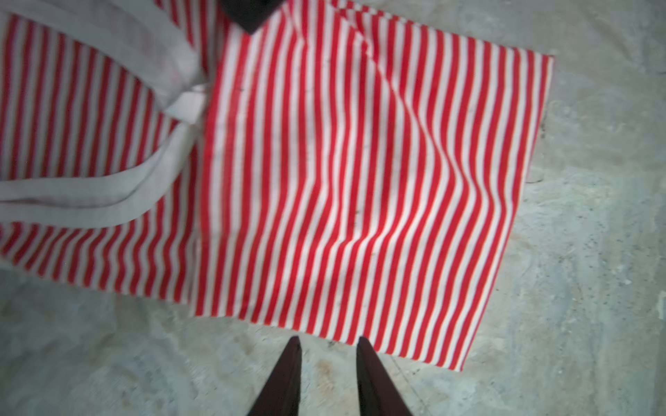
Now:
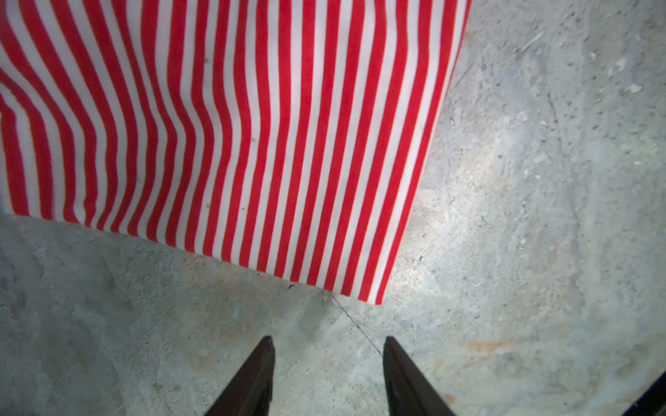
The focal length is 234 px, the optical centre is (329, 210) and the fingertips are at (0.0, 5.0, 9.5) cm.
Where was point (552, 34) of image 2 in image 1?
[580, 249]
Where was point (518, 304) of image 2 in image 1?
[555, 414]
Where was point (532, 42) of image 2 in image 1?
[569, 253]
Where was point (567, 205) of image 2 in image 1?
[588, 349]
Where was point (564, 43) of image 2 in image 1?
[587, 254]
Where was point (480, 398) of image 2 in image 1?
out of view
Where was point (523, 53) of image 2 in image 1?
[563, 259]
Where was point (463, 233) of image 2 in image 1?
[521, 366]
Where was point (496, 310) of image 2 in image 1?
out of view
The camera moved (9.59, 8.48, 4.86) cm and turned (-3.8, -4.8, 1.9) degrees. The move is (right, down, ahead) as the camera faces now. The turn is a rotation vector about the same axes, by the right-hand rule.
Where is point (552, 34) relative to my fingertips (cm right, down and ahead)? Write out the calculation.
Same point in image 1: (580, 249)
Lens distortion: small
Corrected for the turn = (580, 249) rotated by (3.8, 4.8, -1.9) degrees = (625, 227)
Disparity in y = 227 − 34 = 193 px
Pixels from centre = 227 − 210 = 17 px
Depth = (focal length × move down − pixels from centre × move ahead) / disparity = (234 × 8.48 − 17 × 4.86) / 193 = (1984.32 − 82.62) / 193 = 1901.7 / 193 = 9.9 cm
Right of the camera ≈ 9.5 cm
Down from the camera ≈ -7.0 cm
Offset = (right, down, depth) − fingertips = (9.5, -7.0, 9.9) − (0.0, 5.0, 9.5) = (9.5, -12.0, 0.4) cm
Is that point where the fingertips would close? no
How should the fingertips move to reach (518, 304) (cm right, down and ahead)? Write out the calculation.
Same point in image 1: (555, 414)
Lens distortion: small, but non-square pixels can throw off triangulation
Estimated depth ≈ 13.2 cm
Right of the camera ≈ 10.7 cm
Down from the camera ≈ 5.0 cm
Offset = (right, down, depth) − fingertips = (10.7, 5.0, 13.2) − (0.0, 5.0, 9.5) = (10.7, 0.0, 3.7) cm
Is that point where the fingertips would close? no
